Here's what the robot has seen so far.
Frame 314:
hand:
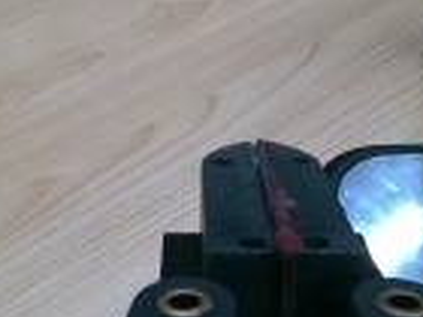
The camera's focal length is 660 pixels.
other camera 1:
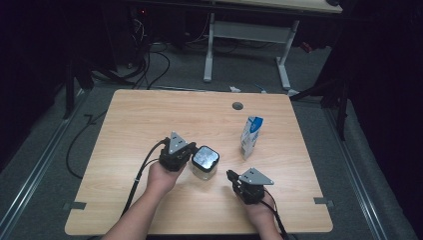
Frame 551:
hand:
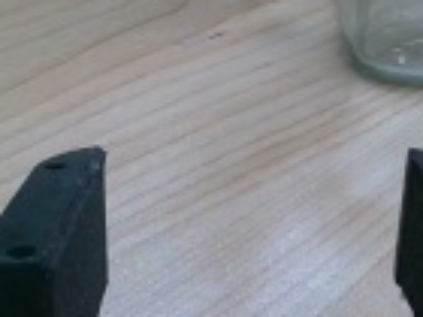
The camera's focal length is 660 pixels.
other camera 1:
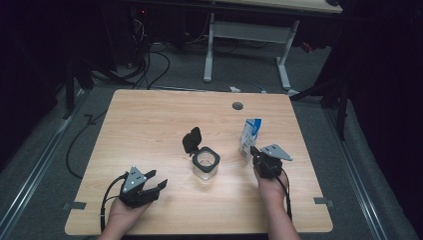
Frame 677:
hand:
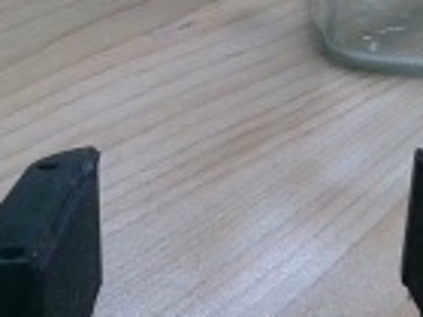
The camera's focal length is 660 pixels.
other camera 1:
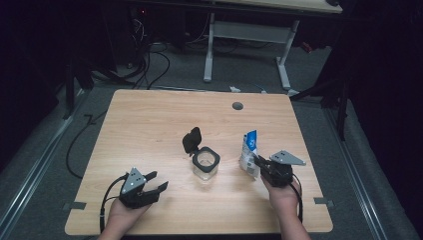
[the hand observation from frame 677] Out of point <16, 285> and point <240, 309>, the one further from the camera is point <240, 309>.
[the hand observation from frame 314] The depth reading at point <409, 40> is 32.0 cm.
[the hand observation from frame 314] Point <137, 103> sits 28.1 cm from the camera.
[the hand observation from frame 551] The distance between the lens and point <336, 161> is 18.7 cm.
